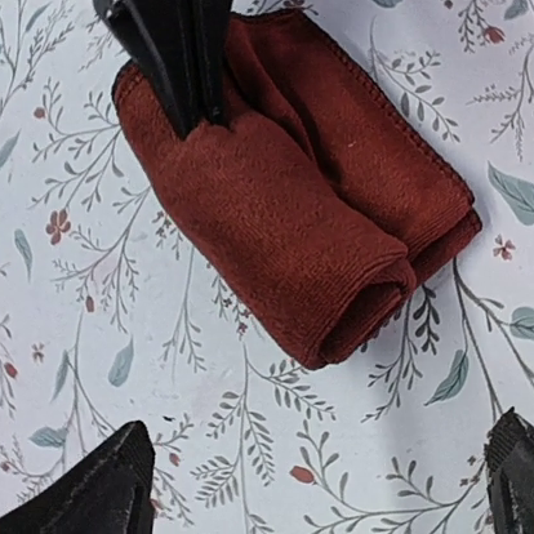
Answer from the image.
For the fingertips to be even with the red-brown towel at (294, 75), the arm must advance 14.9 cm.
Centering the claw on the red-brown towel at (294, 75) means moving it 1.1 cm left and 6.4 cm up.
